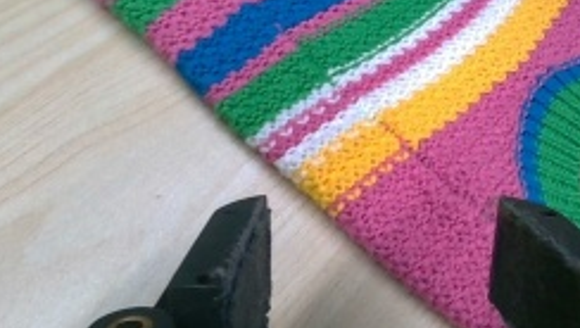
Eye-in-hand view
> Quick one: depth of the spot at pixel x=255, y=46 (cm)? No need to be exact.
16 centimeters
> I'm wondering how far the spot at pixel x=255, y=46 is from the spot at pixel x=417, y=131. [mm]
55 millimeters
